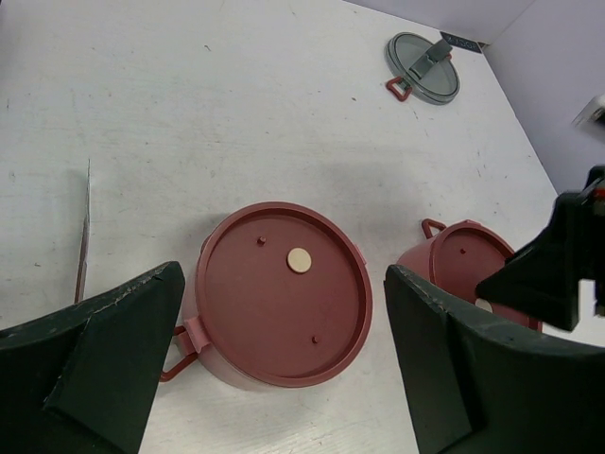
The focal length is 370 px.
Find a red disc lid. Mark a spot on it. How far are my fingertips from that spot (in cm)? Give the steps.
Where the fingertips would meet: pixel (282, 272), depth ≈ 14.9 cm
Red disc lid: pixel (285, 293), depth ≈ 28.9 cm
Ahead = object depth - fingertip depth = 28.9 - 14.9 = 14.0 cm
Right of the fingertips ≈ -0.3 cm
Down from the fingertips ≈ 3.2 cm
Total distance = sqrt(ahead^2 + right^2 + down^2) = sqrt(14.0^2 + (-0.3)^2 + 3.2^2) = 14.4 cm
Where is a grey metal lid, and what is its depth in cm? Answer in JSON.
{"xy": [423, 70], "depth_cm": 57.7}
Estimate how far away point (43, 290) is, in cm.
27.6
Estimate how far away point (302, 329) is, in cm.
28.2
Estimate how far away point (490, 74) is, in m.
0.733
